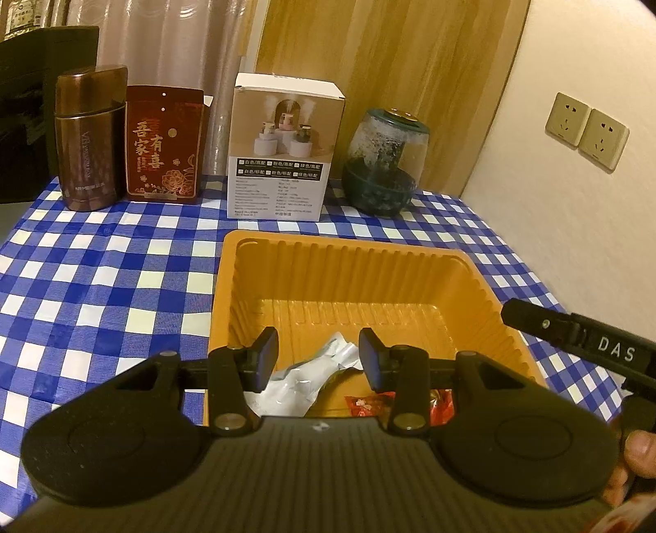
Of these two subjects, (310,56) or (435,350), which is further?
(310,56)

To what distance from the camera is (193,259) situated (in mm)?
328

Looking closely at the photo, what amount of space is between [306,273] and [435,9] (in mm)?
511

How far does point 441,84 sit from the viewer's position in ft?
1.58

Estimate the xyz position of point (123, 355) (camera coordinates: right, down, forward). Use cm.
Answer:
(-16.8, 8.3, 21.4)

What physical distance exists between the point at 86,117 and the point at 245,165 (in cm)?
23.1

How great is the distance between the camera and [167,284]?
290mm

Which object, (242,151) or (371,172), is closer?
(242,151)

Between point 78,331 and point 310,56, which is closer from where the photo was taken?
point 78,331

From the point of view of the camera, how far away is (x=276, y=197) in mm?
406

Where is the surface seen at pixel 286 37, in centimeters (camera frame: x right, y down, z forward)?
(-5.1, -33.9, 37.7)

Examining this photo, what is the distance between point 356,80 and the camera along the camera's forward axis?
1.479 ft

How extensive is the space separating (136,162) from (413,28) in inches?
19.37

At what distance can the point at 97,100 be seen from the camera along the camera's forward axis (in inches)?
10.72

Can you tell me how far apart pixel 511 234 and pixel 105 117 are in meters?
0.73

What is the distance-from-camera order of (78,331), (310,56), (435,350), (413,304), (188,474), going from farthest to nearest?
(310,56) → (413,304) → (435,350) → (78,331) → (188,474)

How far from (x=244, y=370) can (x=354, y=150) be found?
428mm

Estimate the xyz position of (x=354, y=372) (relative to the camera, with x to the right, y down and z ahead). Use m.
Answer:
(0.031, 0.102, 0.260)

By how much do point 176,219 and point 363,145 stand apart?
292 mm

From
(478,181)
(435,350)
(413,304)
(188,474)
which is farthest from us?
(478,181)

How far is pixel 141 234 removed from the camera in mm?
336

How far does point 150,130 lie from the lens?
32.6cm

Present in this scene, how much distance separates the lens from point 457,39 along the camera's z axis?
42.3cm
